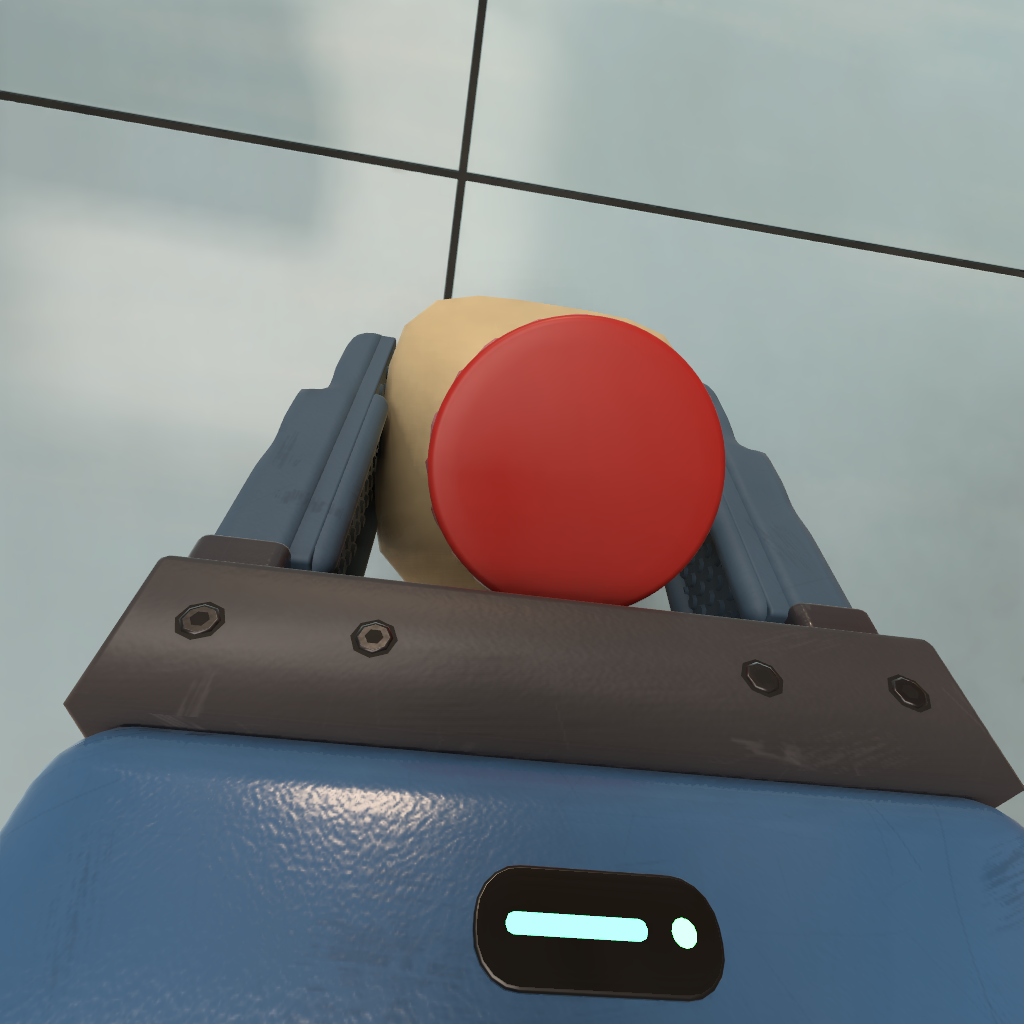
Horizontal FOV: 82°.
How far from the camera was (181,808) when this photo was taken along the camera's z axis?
0.05 metres

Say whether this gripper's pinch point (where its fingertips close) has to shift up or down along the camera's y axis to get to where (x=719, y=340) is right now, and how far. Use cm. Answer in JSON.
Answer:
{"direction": "up", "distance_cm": 4.3}

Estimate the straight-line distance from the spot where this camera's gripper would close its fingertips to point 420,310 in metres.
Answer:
0.10

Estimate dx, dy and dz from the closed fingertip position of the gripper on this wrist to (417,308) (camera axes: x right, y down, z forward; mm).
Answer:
(-41, -53, 78)

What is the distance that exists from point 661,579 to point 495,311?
0.218 ft

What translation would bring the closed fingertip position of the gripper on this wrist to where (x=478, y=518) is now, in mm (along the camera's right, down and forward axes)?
(-9, 28, -77)

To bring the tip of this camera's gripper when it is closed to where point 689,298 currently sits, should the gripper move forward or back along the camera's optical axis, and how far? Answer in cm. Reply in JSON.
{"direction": "forward", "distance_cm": 8.5}

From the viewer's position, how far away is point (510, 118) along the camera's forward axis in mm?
223

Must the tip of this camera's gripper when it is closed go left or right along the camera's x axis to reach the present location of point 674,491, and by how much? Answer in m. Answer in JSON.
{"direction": "right", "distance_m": 0.017}

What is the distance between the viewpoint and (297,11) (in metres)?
0.21

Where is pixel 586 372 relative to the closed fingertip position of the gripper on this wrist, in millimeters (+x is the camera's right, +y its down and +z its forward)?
(5, 10, -78)

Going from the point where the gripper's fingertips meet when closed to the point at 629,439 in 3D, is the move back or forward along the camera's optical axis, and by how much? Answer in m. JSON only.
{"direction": "back", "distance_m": 0.077}

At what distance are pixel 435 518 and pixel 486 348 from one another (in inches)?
0.87

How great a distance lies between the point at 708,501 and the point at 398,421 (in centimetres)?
6.5

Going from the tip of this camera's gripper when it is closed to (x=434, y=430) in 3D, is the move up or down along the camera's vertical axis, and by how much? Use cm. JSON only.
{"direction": "down", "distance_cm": 1.7}

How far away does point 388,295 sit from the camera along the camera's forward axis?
8.97 inches

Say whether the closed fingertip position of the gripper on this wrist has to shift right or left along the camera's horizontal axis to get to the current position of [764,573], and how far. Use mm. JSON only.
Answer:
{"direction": "right", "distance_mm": 37}

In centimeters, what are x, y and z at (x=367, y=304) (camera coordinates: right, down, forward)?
(-5.6, -8.1, 22.8)

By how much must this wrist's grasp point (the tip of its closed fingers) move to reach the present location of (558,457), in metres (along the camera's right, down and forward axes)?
(0.002, 0.020, -0.078)

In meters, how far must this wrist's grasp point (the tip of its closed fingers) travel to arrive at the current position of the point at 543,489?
0.08
